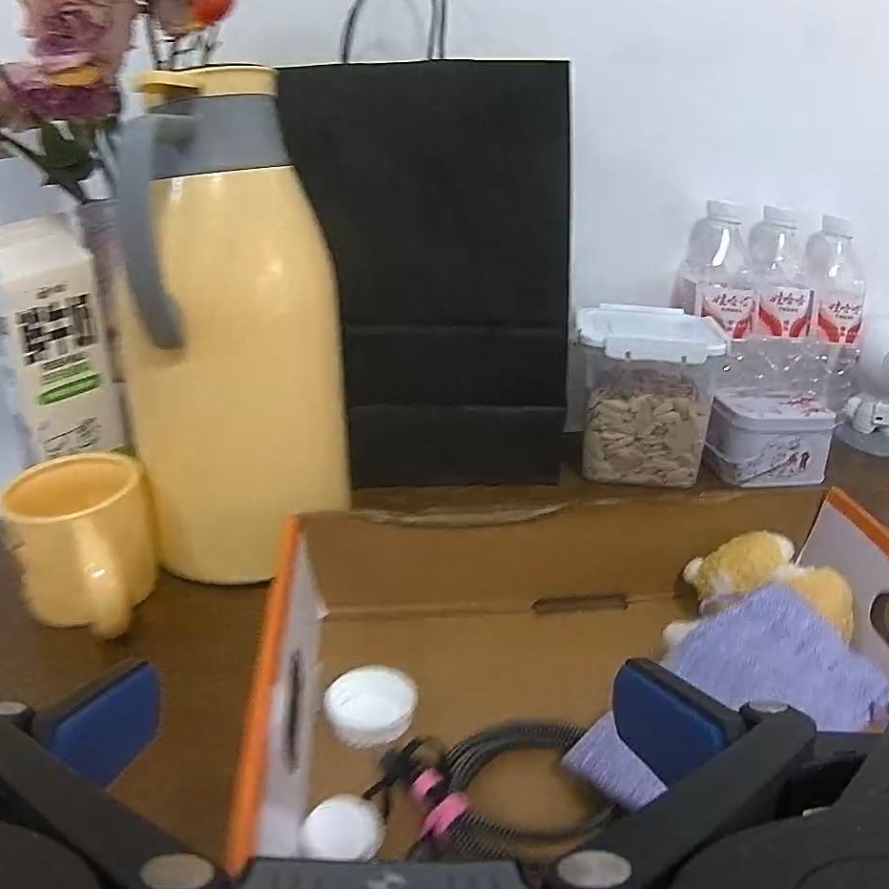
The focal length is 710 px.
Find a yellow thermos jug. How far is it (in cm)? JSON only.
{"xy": [240, 349], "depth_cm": 38.6}
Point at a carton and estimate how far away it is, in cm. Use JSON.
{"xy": [44, 328], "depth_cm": 45.4}
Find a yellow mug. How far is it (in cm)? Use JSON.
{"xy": [77, 540], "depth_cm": 36.6}
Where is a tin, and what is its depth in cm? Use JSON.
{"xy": [770, 440], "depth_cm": 52.5}
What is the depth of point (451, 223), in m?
0.488
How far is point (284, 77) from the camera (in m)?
0.454
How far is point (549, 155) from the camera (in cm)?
45.4
